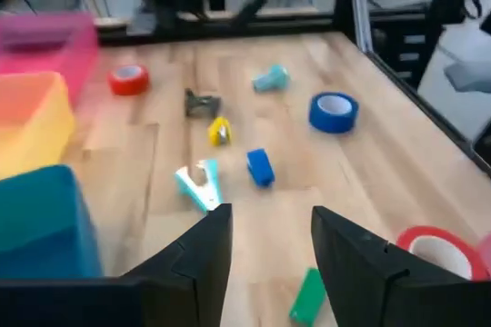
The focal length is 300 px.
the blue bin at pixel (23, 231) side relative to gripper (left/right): left
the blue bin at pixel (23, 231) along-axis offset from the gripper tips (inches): 5
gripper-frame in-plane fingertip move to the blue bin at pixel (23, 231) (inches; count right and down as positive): [-8, 3]
